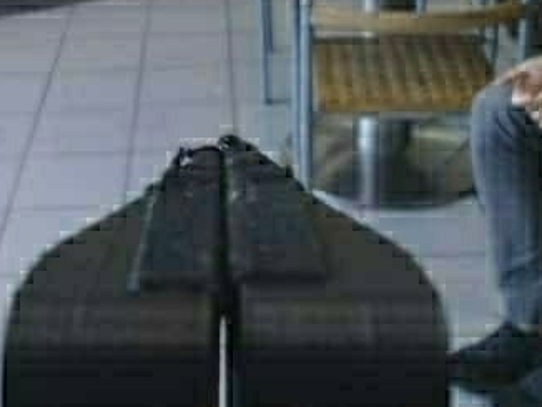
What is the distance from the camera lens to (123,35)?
334.2 cm

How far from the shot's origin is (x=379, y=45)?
7.365ft

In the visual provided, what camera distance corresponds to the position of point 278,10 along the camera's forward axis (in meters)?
3.468

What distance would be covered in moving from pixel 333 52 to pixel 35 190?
2.645 feet

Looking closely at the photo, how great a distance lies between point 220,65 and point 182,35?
28.0cm

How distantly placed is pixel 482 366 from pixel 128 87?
1504mm

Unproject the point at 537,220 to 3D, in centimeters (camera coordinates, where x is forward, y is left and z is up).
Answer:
(180.0, -44.2, -2.7)

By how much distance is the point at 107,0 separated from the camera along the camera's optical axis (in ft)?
11.812

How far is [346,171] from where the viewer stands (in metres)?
2.500

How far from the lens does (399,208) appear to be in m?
2.380

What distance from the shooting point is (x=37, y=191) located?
253.8 centimetres

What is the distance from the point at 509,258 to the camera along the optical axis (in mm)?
1836

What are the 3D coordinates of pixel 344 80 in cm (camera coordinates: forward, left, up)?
(210.4, -14.5, 24.1)

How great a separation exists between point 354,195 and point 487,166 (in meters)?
0.669

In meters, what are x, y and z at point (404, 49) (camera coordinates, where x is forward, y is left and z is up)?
(2.223, -0.277, 0.321)

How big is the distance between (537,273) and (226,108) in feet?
4.046

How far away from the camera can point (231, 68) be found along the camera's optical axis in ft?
10.141
